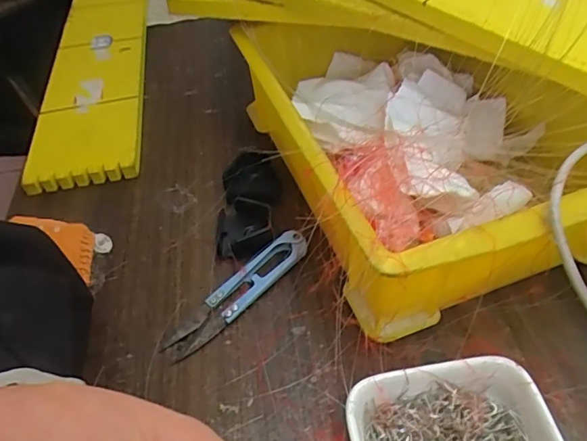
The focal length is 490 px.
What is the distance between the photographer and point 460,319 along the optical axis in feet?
0.865

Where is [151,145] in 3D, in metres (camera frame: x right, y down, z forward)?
(-0.114, -0.060, 0.387)

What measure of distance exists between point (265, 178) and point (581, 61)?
0.638 feet

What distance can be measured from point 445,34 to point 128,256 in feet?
0.767

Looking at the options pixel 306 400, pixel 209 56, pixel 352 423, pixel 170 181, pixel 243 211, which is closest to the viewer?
pixel 352 423

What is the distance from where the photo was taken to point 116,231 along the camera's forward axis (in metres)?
0.321

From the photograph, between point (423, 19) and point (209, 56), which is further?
point (209, 56)

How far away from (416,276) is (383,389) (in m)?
0.053

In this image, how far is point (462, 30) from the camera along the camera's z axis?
274mm

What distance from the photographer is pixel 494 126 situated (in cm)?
32.6

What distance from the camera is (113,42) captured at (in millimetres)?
479

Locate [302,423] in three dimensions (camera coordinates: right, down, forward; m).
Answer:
(0.004, 0.098, 0.233)

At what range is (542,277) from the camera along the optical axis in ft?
0.916

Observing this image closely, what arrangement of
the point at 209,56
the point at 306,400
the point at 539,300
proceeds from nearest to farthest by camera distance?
the point at 306,400
the point at 539,300
the point at 209,56

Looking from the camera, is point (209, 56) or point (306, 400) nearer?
point (306, 400)

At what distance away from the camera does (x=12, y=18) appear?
64.3 cm

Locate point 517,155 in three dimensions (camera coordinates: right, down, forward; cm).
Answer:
(15.0, -4.4, 32.4)

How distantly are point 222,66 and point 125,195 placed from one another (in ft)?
0.538

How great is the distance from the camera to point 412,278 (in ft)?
0.673

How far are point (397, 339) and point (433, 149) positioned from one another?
4.10 inches

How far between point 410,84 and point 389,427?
209 millimetres

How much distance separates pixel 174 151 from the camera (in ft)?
1.250

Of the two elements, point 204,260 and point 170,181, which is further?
point 170,181
